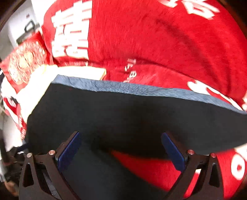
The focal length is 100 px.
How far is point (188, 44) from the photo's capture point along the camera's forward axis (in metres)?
0.160

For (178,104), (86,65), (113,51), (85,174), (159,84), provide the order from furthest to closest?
(86,65) → (113,51) → (159,84) → (178,104) → (85,174)

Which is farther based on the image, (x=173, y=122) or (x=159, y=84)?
(x=159, y=84)

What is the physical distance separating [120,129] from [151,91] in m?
0.120

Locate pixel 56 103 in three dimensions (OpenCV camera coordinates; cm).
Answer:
(-21.2, -0.3, 25.9)

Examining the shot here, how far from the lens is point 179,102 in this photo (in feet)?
0.630

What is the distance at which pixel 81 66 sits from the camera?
364 mm

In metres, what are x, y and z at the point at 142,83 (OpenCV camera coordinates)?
(0.060, -0.060, 0.259)

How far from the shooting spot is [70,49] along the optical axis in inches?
13.74

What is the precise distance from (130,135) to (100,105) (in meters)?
0.107

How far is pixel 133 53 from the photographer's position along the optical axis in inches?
10.52

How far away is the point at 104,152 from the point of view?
16.2 centimetres

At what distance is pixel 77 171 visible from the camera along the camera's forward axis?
5.62 inches

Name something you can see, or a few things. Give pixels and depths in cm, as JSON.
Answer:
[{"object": "blue-grey cloth", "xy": [139, 90], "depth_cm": 24.2}, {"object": "pants", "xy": [123, 115], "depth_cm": 20.4}]

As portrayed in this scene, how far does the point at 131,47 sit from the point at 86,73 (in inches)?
7.27

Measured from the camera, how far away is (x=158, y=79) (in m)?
0.246

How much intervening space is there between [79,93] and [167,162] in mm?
282

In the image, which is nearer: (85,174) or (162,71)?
(85,174)
